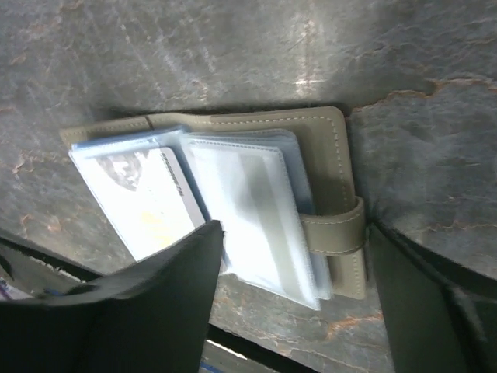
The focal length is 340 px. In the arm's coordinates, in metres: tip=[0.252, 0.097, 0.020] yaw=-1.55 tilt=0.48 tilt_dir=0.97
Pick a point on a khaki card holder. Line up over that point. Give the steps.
Khaki card holder: at (333, 228)
Going straight down, the gripper lands at: (296, 226)
Offset right in the picture ~ 0.017 m
Offset up in the picture ~ 0.007 m
Picture right, in the arm's axes = (cos(yaw), sin(yaw)) = (cos(-1.55), sin(-1.55)) = (0.021, -1.000)
Picture up, in the arm's axes = (-sin(yaw), cos(yaw)) = (1.000, 0.021)
Move = offset right * picture right + offset up * picture up = 0.017 * (0.021, -1.000) + 0.007 * (1.000, 0.021) = (0.007, -0.017) m
New position = tip + move = (0.252, 0.097) + (0.007, -0.017) = (0.259, 0.080) m
Length of the move = sqrt(0.007**2 + (-0.017)**2) = 0.018 m
Lined up to begin with (within 0.02 m)? 0.018 < 0.02, so yes
